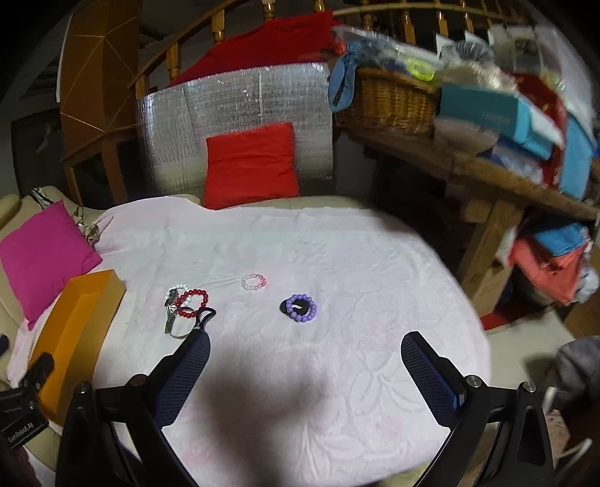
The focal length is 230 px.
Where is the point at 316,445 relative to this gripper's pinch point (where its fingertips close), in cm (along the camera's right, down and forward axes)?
(1.5, 18.4, 8.7)

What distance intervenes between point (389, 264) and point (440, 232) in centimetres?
45.8

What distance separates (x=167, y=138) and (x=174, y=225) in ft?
2.086

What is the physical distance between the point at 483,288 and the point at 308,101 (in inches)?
42.16

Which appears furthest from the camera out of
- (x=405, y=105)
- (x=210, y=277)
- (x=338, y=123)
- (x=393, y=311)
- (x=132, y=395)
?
(x=338, y=123)

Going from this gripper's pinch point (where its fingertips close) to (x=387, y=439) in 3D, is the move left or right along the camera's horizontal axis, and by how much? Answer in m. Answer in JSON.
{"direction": "right", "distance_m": 0.107}

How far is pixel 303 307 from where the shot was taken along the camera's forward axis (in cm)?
38.2

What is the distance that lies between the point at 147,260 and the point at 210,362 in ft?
1.331

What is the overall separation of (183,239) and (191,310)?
308mm

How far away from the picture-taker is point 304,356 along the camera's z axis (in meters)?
0.308

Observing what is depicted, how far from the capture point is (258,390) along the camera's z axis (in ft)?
0.871

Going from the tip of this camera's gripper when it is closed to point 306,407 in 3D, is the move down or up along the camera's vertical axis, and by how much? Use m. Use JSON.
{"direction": "down", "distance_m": 0.143}

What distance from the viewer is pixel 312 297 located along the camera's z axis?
1.322 feet

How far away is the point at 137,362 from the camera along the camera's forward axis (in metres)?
0.286

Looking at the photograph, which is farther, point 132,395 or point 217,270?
point 217,270

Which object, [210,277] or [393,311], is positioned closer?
[393,311]

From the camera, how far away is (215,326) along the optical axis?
350mm

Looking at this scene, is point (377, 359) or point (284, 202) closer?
point (377, 359)

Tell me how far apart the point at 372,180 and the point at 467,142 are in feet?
2.777

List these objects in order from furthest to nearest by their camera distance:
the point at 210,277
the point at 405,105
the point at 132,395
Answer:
1. the point at 405,105
2. the point at 210,277
3. the point at 132,395

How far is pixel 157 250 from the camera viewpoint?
1.883ft

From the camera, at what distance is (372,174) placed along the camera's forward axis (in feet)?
3.631

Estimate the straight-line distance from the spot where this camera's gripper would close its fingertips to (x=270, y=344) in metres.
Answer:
0.219

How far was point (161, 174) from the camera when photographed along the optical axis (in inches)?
39.90

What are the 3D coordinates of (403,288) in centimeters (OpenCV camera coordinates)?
(19.0, 4.6, 40.8)

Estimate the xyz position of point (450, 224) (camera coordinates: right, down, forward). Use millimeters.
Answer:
(521, -140, 686)

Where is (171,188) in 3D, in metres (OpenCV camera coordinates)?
(-0.727, -0.415, 1.073)
